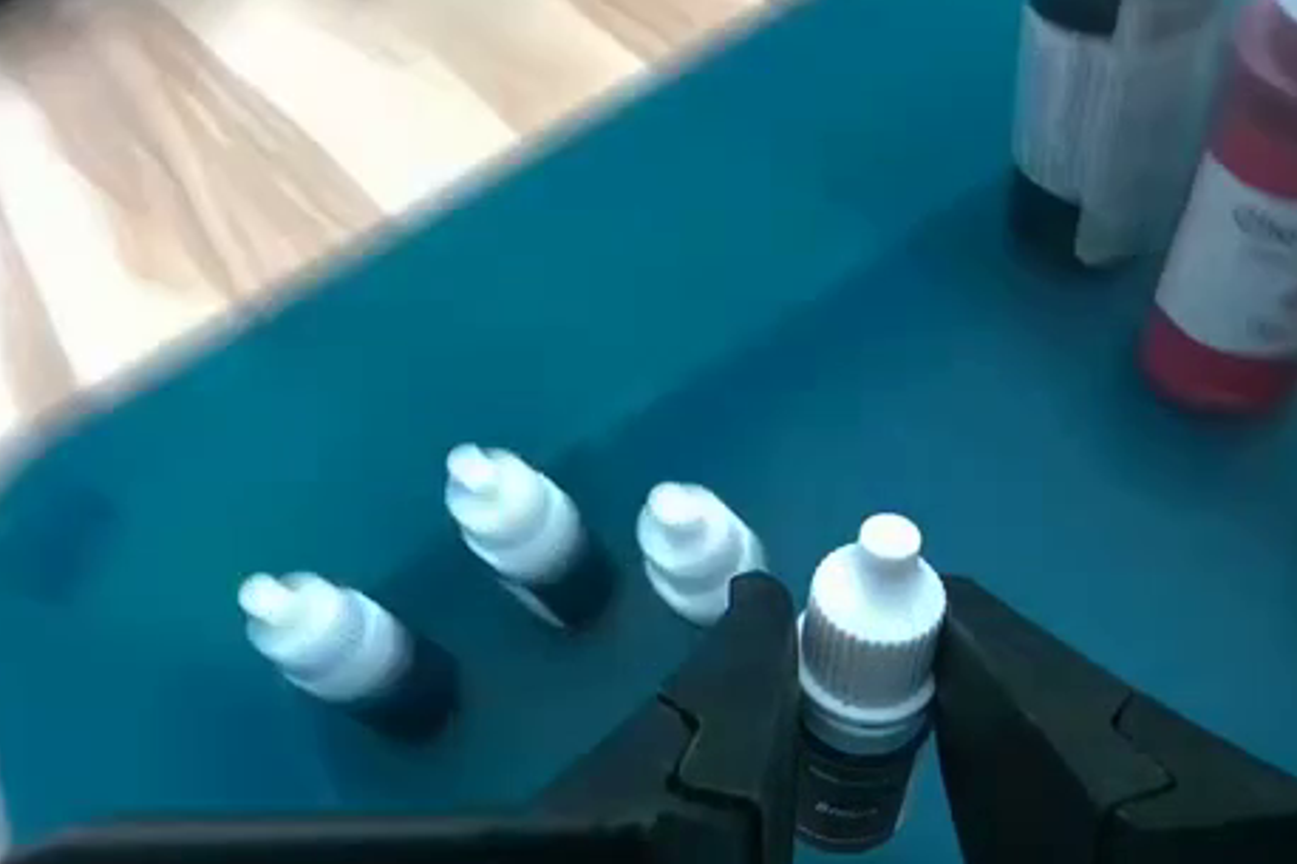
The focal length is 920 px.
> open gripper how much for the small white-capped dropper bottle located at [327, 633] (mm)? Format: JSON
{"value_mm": 17}
